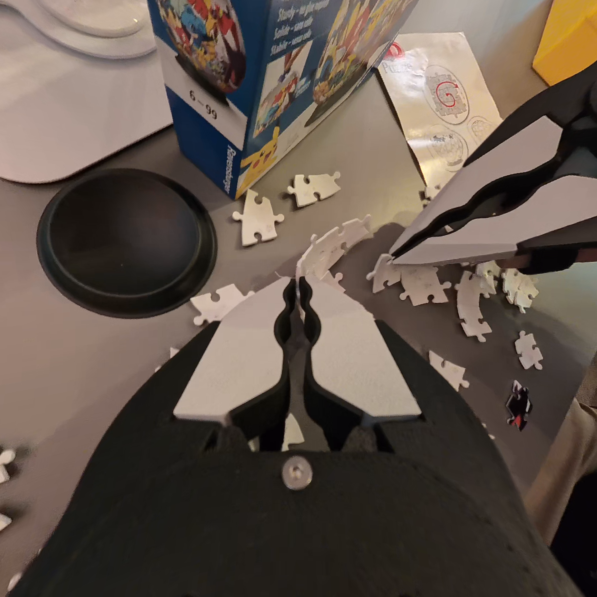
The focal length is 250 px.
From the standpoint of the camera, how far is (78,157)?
14.4cm

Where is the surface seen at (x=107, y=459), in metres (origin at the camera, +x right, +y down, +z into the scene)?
(-0.042, 0.035, 0.054)

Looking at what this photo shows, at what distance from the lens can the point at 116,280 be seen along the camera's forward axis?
0.134 metres

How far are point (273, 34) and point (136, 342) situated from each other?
15.2cm

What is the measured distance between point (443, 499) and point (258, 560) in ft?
0.110

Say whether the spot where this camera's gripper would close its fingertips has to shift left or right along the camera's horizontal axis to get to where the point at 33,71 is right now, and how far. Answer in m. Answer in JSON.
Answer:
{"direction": "left", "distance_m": 0.151}

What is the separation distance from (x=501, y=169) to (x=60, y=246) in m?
0.238

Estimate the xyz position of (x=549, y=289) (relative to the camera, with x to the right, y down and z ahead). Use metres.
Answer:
(0.265, -0.010, 0.265)

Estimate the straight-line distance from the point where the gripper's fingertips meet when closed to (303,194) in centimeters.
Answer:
8.1

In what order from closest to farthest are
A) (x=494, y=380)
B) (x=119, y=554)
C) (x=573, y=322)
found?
(x=119, y=554), (x=494, y=380), (x=573, y=322)

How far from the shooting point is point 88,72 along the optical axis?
151mm

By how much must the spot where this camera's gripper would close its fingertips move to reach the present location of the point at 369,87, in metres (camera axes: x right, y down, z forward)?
(0.064, -0.181, 0.084)

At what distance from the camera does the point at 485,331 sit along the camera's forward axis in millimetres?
221

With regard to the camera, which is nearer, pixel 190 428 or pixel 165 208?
pixel 190 428

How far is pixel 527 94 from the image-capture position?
1.002ft

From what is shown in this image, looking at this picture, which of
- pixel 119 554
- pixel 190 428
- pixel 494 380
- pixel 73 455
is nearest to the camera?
pixel 119 554

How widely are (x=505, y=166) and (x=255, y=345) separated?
165mm

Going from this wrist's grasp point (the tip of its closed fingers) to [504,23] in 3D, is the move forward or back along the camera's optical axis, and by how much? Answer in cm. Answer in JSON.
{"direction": "forward", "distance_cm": 16.9}

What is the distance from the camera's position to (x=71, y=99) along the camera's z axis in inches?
5.77

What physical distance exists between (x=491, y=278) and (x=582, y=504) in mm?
231

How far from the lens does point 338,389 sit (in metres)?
0.069

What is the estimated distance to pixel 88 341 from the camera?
0.447 feet

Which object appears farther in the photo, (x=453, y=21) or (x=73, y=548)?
(x=453, y=21)

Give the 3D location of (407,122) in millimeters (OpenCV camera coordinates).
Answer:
(102, -165, 235)

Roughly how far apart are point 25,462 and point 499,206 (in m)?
0.305

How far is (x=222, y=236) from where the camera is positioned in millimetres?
167
